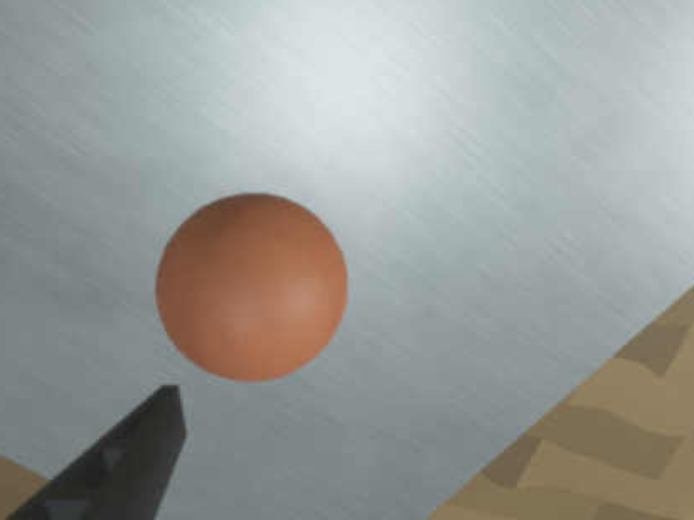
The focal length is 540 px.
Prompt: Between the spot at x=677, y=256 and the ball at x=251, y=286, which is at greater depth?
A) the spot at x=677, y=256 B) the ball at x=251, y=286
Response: A)

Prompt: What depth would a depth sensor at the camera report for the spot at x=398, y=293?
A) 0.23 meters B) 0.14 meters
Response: A)

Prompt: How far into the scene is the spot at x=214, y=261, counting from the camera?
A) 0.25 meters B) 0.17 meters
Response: B)

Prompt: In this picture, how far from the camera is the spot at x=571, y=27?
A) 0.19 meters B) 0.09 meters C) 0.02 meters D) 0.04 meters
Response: A)

